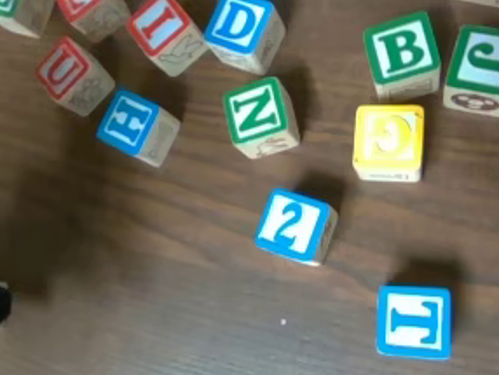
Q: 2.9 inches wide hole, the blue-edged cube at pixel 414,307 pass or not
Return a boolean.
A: true
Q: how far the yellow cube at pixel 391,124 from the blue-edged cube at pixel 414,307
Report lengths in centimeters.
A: 8.3 centimeters
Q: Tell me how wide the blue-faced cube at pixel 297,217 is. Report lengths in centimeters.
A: 3.4 centimeters
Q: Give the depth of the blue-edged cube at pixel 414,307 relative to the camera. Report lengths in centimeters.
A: 24.6 centimeters
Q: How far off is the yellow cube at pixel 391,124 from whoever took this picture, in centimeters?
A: 25.9 centimeters
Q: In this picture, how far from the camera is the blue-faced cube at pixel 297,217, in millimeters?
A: 270 millimeters
